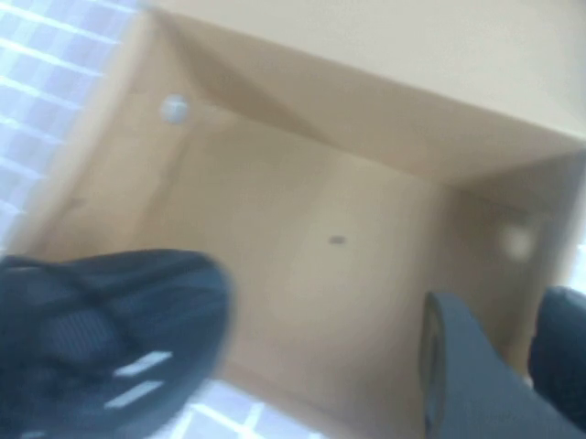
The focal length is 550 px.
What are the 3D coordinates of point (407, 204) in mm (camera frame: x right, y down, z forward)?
(100, -18, 452)

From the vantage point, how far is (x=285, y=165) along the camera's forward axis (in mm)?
485

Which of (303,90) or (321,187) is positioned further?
(321,187)

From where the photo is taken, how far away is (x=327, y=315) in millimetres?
436

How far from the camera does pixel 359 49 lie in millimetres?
364

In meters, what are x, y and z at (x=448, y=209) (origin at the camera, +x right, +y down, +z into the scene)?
(0.131, -0.013, 0.445)

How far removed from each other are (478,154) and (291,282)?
0.569 ft

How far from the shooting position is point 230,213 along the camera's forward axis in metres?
0.480

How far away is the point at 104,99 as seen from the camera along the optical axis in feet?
1.283

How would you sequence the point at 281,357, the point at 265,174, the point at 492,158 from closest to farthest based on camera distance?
the point at 492,158 → the point at 281,357 → the point at 265,174

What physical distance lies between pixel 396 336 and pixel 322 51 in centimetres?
21.5

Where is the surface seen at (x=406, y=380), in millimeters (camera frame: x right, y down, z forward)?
(89, 114, 408)

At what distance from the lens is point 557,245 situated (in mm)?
408

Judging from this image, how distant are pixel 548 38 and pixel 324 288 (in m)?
0.241

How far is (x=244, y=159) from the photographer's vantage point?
494 millimetres

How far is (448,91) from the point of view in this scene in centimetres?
34.1

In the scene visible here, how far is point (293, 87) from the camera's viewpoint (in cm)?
42.3

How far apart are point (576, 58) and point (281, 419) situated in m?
0.327

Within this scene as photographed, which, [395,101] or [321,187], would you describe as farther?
[321,187]

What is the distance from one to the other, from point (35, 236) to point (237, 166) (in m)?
0.185

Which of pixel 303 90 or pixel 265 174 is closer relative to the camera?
pixel 303 90

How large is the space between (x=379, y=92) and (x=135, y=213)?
0.728ft

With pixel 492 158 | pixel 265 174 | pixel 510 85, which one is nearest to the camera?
pixel 510 85
